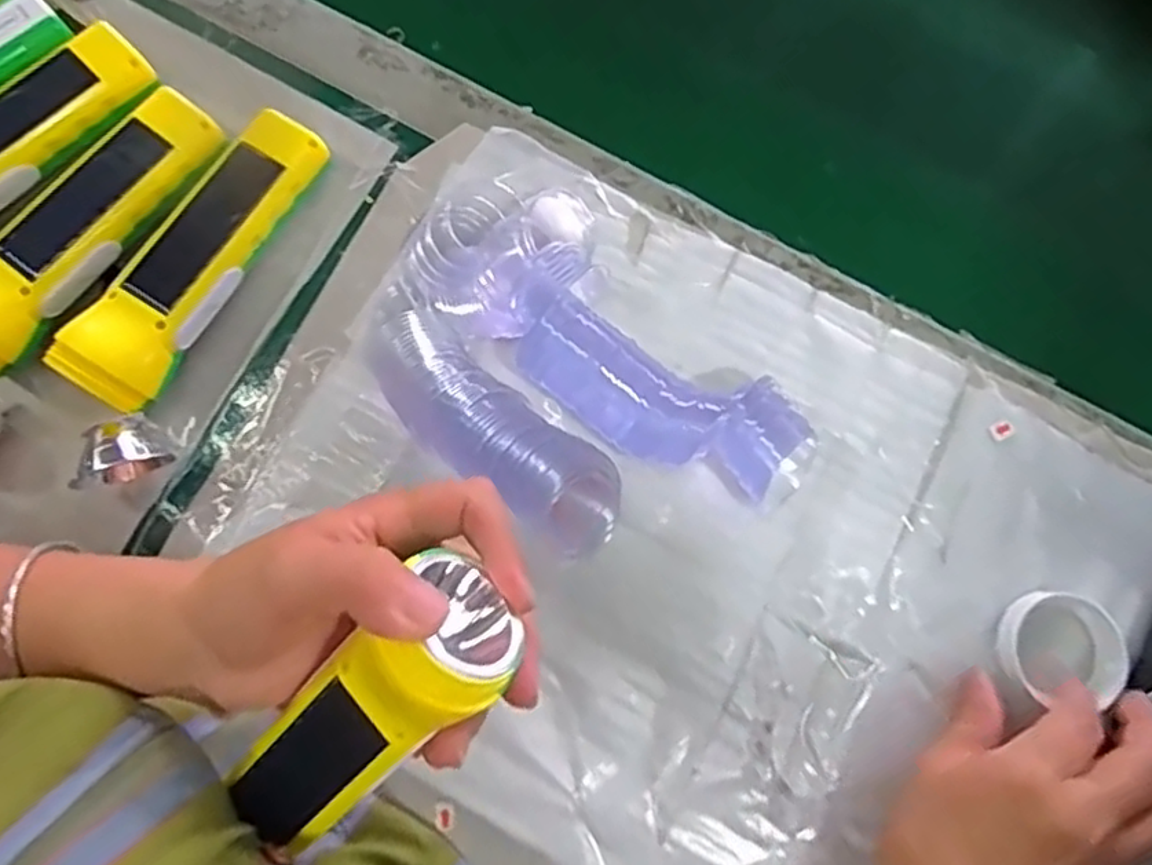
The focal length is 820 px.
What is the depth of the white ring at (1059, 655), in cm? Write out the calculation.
Edge pixels: (992, 650), (1128, 651)
Actual span ≈ 6.4 cm
Apparent span = √((1128 − 992)² + (651 − 650)²) = 136 px
Distance = focal length × actual span ÷ apparent span = 820 × 6.4 ÷ 136 = 38.6 cm
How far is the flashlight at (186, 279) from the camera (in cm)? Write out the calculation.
Edge pixels: (317, 135), (83, 390)
Actual span ≈ 17.2 cm
Apparent span = √((317 − 83)² + (390 − 135)²) = 346 px
Distance = focal length × actual span ÷ apparent span = 820 × 17.2 ÷ 346 = 40.8 cm
